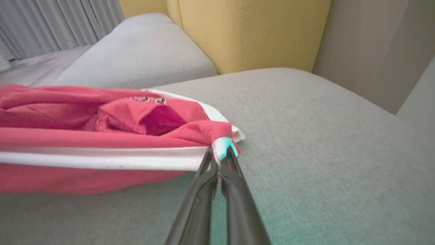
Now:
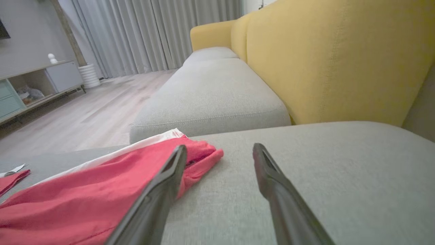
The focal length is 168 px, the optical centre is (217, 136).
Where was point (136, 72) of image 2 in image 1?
[58, 48]
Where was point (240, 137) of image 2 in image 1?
[155, 88]
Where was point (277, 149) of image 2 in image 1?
[186, 92]
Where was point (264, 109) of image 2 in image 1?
[190, 67]
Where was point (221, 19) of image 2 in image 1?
out of view
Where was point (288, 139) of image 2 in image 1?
[199, 84]
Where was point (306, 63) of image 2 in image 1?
[223, 17]
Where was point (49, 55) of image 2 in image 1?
out of view
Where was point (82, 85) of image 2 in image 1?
out of view
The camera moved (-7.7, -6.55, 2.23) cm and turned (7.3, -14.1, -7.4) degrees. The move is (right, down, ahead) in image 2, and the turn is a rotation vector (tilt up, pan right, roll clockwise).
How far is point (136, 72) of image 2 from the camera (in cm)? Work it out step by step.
In image 1: (58, 48)
Lens distortion: too large to triangulate
Estimated depth ≈ 338.5 cm
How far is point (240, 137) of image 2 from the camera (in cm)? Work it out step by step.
In image 1: (155, 88)
Lens distortion: small
Without the rotation = (155, 88) rotated by (-7.3, 14.1, 7.4) degrees = (205, 108)
Shift in x = 205 - 240 = -35 px
Pixels from centre = 205 - 217 = -12 px
Depth = (focal length · move right - pixels from centre · move ahead) / shift = (168 · (-7.7) - (-12) · 2.23) / (-35) = (-1293.6 - (-26.76)) / (-35) = -1266.84 / (-35) = 36.2 cm
